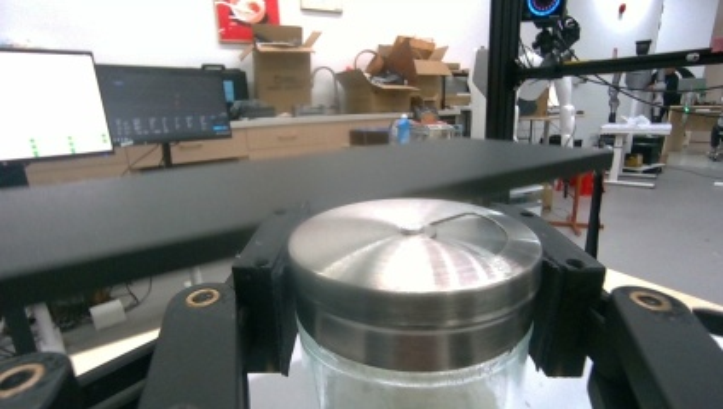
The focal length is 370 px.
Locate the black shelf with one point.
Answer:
[258, 200]

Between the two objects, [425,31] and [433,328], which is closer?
[433,328]

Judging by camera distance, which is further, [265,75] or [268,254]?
[265,75]

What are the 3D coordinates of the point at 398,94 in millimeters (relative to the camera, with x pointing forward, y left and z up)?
(2845, -273, 852)

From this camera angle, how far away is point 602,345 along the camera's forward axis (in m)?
0.069

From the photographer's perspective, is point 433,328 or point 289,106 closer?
point 433,328

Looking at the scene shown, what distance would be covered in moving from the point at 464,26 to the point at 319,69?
5.351 ft

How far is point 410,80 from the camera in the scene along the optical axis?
295.3 cm

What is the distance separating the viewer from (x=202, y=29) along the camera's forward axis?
2.476 m

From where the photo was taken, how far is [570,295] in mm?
73

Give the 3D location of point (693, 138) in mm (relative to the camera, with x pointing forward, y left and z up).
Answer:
(4948, -4448, 898)

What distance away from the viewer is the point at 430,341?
0.065 meters

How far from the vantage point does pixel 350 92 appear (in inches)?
117.75

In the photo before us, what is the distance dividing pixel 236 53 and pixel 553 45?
2174 millimetres

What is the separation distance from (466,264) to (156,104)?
1.636m

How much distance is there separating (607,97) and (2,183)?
17.776ft

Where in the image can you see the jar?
(413, 377)

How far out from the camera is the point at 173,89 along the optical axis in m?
1.461

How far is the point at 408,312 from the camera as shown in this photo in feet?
0.210
